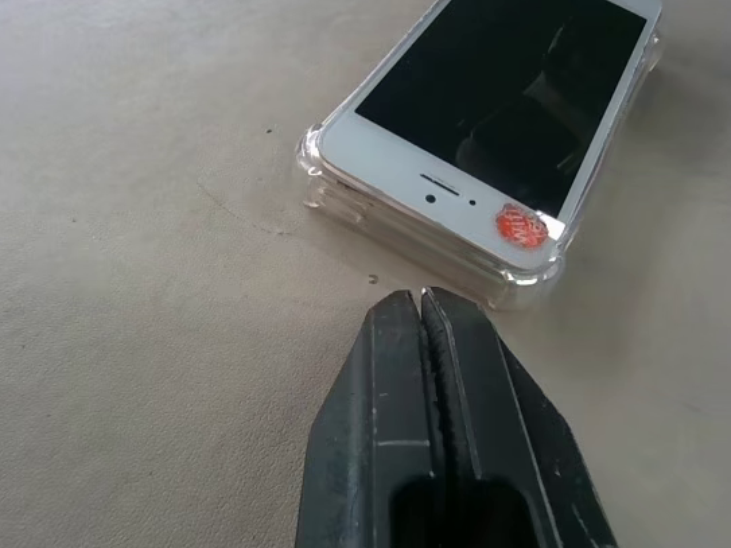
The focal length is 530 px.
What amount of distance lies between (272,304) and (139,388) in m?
0.028

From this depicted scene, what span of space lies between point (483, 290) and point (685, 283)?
50 mm

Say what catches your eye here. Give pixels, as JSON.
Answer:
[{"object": "clear plastic phone case", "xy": [531, 284]}]

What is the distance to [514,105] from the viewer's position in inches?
5.16

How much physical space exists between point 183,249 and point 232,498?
0.050 metres

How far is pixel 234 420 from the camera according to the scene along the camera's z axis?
0.090 m

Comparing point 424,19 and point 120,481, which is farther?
point 424,19

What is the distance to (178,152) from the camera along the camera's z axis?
0.121 metres

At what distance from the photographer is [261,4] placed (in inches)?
6.20

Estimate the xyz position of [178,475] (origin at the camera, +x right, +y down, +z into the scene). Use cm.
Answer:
(-3.0, 3.2, 8.4)

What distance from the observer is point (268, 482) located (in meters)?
0.085

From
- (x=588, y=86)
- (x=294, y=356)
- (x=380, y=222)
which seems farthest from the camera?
(x=588, y=86)

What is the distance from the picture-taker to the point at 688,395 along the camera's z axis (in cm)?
10.5

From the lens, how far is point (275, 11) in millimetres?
156

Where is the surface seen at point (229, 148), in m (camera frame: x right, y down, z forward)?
(-0.032, -0.029, 0.124)

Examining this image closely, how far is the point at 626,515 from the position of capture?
9.0cm

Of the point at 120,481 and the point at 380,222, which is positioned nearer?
the point at 120,481

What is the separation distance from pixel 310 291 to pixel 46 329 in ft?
0.157
